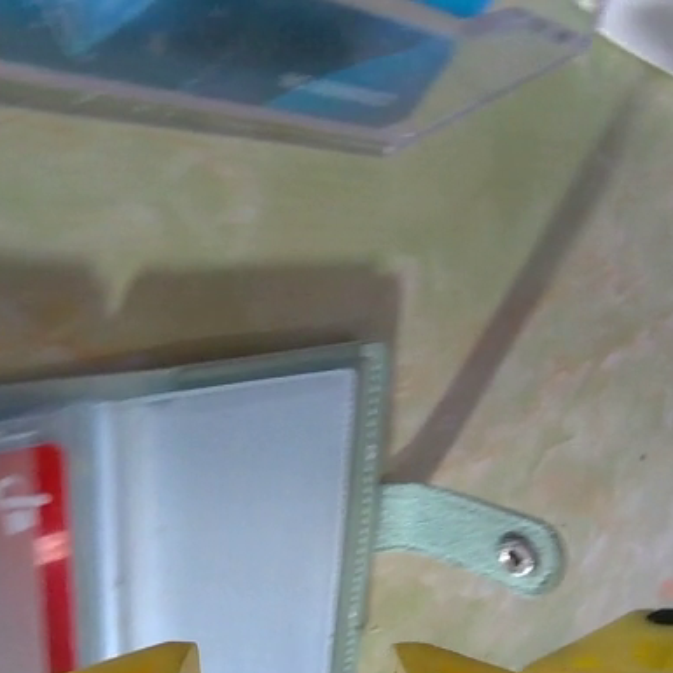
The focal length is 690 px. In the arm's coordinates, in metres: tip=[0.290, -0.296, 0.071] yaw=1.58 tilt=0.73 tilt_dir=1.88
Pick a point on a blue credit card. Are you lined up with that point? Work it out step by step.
Blue credit card: at (326, 60)
Spot straight below the gripper: (129, 514)
Offset right in the image ≈ 0.038 m
Offset up in the image ≈ 0.081 m
Image right, in the arm's axes = (cos(yaw), sin(yaw)) = (cos(1.58), sin(1.58)) = (-0.009, 1.000)
Image up, in the arm's axes = (-sin(yaw), cos(yaw)) = (-1.000, -0.009)
Move = offset right × image right + offset up × image up = 0.038 × (-0.009, 1.000) + 0.081 × (-1.000, -0.009) = (-0.081, 0.037) m
Goal = tip + move = (0.290, -0.296) + (-0.081, 0.037) = (0.209, -0.259) m
Length of the move = √((-0.081)² + 0.037²) = 0.089 m
Lined up (within 0.02 m)? 0.089 ≥ 0.02, so no
